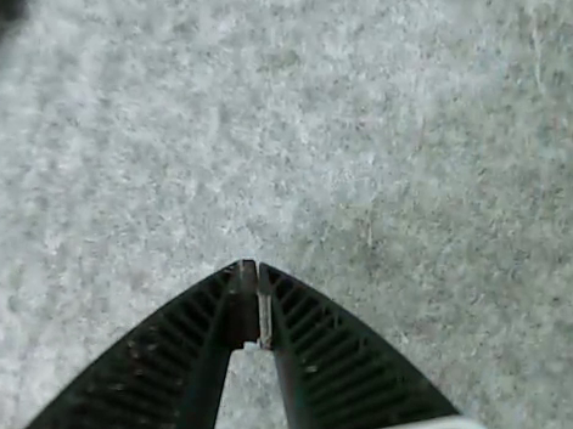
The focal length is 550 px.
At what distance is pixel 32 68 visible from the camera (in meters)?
0.14

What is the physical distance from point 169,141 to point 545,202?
0.10 metres

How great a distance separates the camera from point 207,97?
0.14 m

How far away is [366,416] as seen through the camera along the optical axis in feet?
0.27

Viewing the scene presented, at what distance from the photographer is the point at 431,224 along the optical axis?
0.15 m

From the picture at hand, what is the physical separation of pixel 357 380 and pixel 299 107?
7.8cm

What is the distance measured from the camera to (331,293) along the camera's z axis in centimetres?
14.6

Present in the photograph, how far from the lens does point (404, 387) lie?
88 mm

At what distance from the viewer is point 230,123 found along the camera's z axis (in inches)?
5.69

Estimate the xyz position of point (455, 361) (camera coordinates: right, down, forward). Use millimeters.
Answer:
(44, 38, 147)

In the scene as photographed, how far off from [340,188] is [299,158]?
0.044 feet

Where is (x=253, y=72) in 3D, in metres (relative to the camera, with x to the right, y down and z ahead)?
(-0.009, -0.038, 0.144)

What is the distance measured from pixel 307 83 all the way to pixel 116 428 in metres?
0.10

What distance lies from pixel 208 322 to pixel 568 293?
9.8cm

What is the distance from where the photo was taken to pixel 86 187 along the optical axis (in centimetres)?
14.4

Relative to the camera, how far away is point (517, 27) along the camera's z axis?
145 mm

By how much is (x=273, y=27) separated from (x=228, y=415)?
0.335ft

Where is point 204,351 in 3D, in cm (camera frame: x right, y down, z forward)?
(-1.4, 2.4, 9.7)
